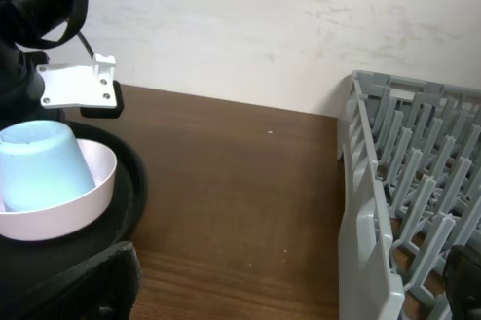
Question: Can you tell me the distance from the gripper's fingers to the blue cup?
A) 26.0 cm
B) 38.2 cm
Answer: A) 26.0 cm

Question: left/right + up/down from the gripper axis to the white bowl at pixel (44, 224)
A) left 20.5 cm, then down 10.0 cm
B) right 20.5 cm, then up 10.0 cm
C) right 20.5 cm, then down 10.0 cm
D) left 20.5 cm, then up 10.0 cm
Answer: A) left 20.5 cm, then down 10.0 cm

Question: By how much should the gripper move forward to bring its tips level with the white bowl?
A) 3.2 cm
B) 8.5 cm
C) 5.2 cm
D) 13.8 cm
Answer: D) 13.8 cm

